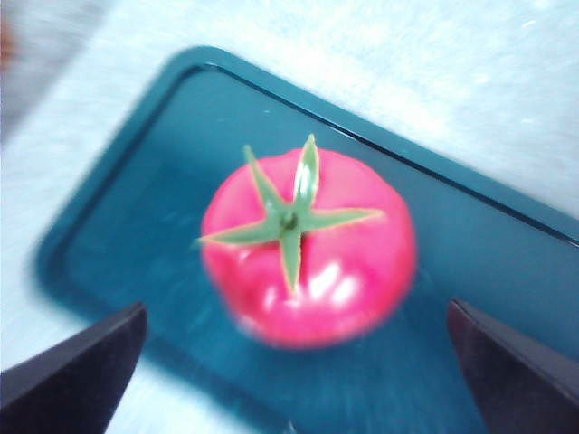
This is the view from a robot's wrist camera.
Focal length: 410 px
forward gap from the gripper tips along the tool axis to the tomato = 2 centimeters
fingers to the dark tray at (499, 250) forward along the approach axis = 7 centimeters
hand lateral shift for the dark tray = right: 10 centimeters
